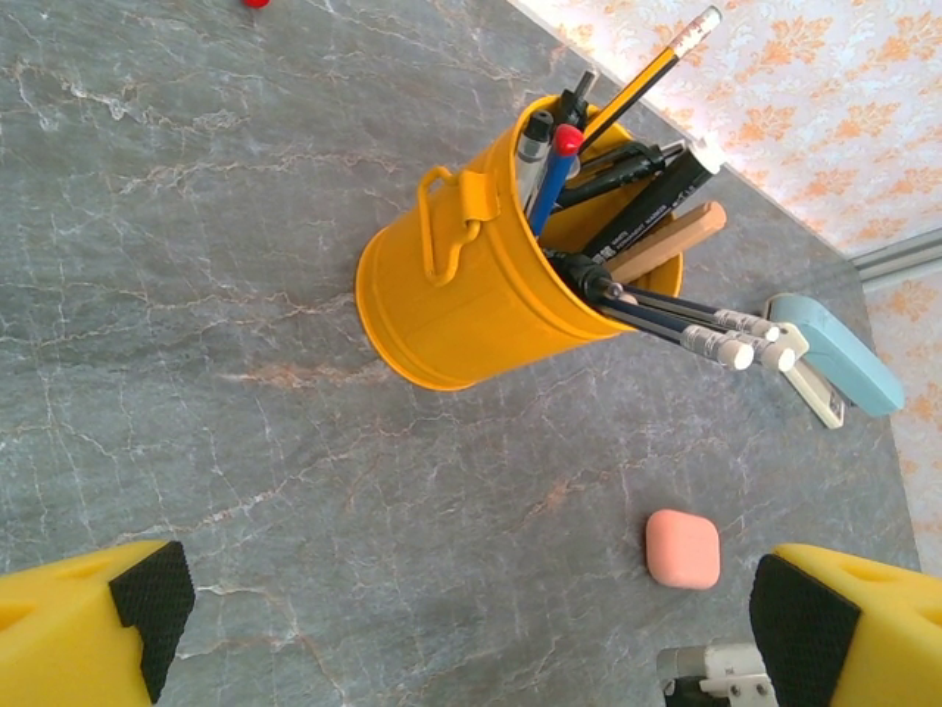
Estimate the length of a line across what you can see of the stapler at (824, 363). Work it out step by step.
Physical size ~ 6.7 cm
Edges: (798, 390), (853, 335)
Size in pixels = sqrt((853 - 798)**2 + (390 - 335)**2) = 78 px
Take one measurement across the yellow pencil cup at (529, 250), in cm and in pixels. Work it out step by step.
Physical size ~ 13.3 cm
Edges: (378, 349), (632, 184)
Size in pixels = sqrt((632 - 378)**2 + (349 - 184)**2) = 303 px
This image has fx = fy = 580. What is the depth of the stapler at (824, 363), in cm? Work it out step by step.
Distance = focal length * physical size / size in pixels = 580 * 6.7 / 78 = 49.8 cm
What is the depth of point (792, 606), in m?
0.080
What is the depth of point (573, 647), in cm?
30.2
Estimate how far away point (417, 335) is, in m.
0.249
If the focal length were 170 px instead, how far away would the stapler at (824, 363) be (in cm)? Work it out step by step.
Distance = focal length * physical size / size in pixels = 170 * 6.7 / 78 = 14.6 cm
